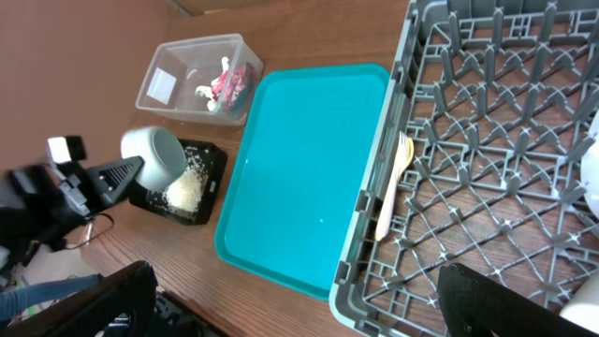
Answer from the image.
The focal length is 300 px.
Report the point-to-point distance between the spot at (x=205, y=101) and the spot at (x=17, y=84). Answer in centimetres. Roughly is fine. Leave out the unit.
46

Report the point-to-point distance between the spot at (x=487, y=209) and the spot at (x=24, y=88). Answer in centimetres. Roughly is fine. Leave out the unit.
103

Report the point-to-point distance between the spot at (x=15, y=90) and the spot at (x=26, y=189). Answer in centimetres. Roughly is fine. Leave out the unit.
46

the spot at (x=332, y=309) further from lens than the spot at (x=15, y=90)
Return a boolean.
False

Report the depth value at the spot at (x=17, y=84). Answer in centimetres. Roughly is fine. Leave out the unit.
75

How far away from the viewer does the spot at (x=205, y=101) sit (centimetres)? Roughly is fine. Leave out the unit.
79

